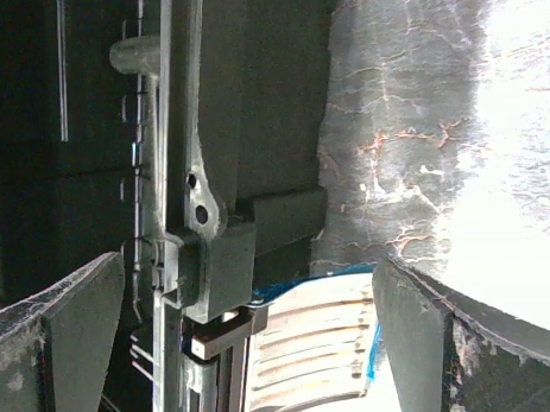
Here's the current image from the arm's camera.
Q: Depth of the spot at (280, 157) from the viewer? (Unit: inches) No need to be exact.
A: Estimated at 8 in.
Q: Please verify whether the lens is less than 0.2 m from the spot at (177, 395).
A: Yep
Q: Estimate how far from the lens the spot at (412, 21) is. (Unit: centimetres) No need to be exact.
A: It's roughly 20 cm from the lens.
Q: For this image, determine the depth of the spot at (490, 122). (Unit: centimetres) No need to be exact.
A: Around 19 cm.
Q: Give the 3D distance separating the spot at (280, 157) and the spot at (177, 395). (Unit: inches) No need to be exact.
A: They're about 4 in apart.
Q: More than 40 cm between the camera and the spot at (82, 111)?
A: Nope
